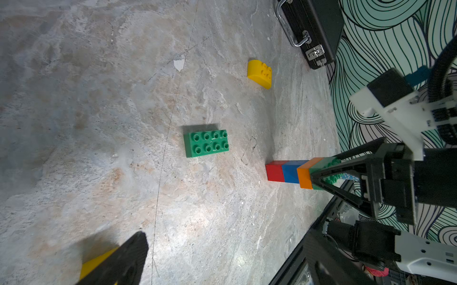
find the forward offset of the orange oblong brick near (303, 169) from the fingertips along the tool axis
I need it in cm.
15.4cm
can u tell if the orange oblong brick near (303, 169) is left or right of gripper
right
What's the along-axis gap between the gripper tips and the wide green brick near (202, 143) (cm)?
14.1cm
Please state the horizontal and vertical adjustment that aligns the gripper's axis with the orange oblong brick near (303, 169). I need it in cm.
12.7cm to the right, then 6.3cm down
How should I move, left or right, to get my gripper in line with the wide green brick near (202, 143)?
left
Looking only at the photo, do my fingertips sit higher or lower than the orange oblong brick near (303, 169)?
lower
